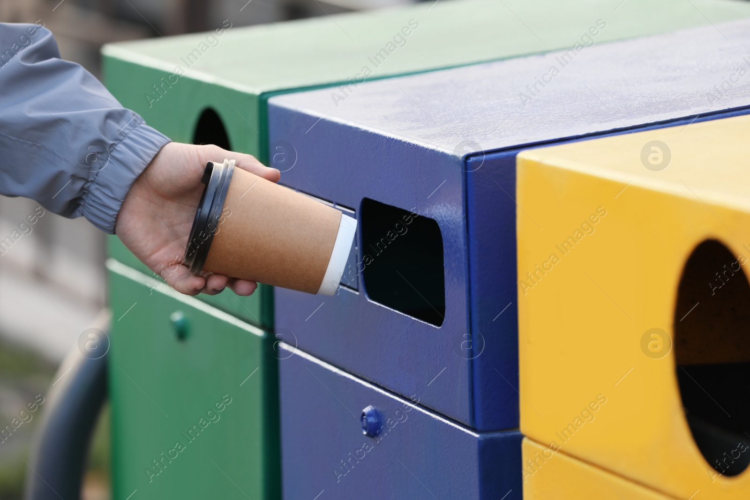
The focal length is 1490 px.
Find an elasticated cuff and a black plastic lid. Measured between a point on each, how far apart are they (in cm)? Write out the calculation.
Elasticated cuff: pixel (121, 175), depth ~ 120.7 cm
Black plastic lid: pixel (208, 212), depth ~ 110.3 cm
Difference across the image ~ 8.9 cm
Depth difference = 120.7 - 110.3 = 10.4 cm
Total distance = sqrt(difference across the image**2 + depth difference**2) = sqrt(8.9**2 + 10.4**2) = 13.7 cm
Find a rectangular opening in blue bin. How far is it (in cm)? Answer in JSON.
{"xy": [403, 261], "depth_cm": 126.5}
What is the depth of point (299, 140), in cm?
124.4
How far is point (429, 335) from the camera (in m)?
1.115
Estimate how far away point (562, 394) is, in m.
1.026
